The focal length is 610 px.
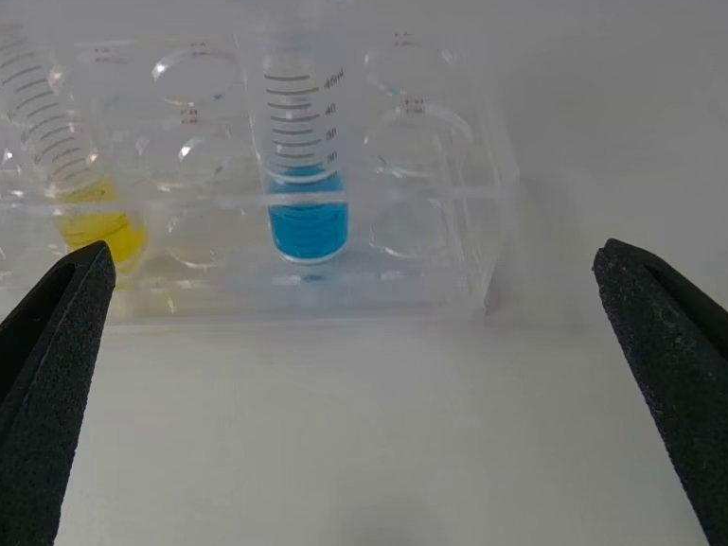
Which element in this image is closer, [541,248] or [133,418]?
[133,418]

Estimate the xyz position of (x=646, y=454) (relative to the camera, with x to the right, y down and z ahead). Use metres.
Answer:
(0.097, 0.063, 0.220)

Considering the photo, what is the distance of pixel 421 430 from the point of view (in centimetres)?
22.1

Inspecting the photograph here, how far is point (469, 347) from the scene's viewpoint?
24.0 cm

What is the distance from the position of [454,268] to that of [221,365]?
0.341 ft

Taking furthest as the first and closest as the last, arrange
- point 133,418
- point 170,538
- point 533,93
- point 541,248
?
point 533,93 → point 541,248 → point 133,418 → point 170,538

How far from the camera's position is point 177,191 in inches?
10.88

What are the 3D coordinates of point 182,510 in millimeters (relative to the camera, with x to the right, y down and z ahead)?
(-62, 80, 201)

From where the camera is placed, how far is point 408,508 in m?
0.205

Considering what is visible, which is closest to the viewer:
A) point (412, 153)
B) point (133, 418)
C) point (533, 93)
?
point (133, 418)

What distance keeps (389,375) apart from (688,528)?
4.29 inches

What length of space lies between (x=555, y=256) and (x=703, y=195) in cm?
8.1

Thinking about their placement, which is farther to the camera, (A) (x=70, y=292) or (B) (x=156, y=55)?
(B) (x=156, y=55)

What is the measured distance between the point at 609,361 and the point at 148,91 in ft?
0.847

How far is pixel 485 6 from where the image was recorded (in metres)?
0.367

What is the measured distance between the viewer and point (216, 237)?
0.259 meters

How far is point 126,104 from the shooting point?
312 millimetres

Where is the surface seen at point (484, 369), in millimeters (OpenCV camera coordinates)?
(45, 37, 235)

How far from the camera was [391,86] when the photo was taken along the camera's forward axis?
325 millimetres

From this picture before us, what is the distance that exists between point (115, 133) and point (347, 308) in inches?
6.10

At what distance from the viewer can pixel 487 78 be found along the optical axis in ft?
1.085

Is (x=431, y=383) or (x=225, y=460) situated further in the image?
(x=431, y=383)

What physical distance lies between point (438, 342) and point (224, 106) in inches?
6.60
